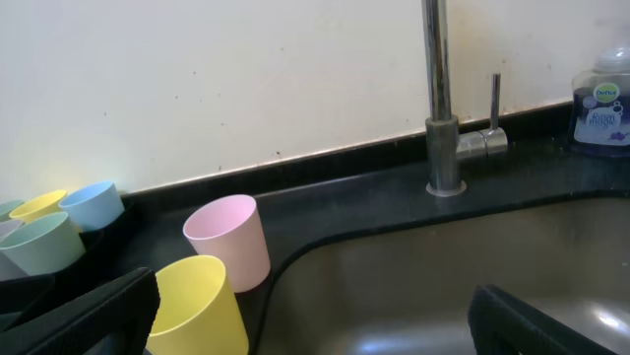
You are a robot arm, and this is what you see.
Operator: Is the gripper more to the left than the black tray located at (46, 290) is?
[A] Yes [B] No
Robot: [B] No
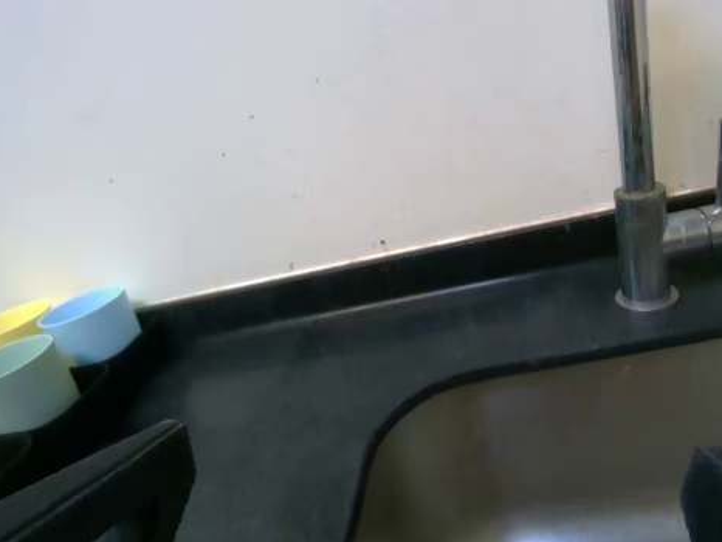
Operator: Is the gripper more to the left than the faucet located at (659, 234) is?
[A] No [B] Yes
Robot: [B] Yes
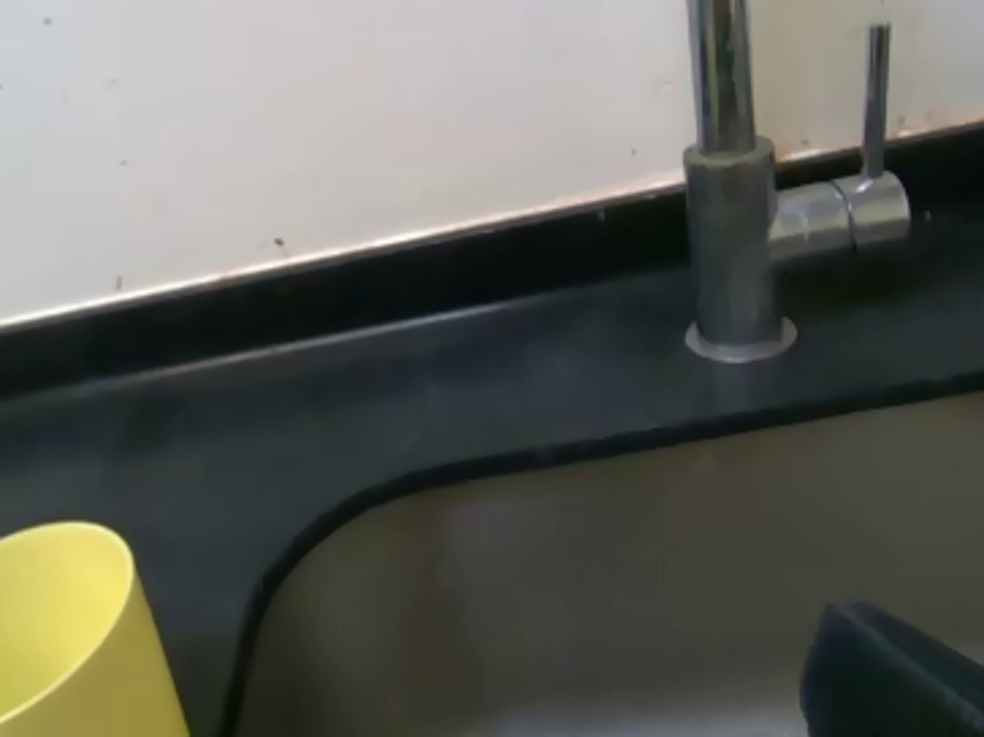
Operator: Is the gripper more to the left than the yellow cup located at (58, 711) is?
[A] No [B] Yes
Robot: [A] No
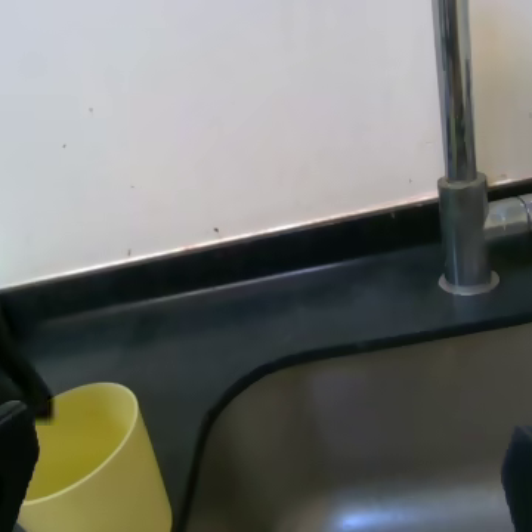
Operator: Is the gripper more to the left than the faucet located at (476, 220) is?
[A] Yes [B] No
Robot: [A] Yes
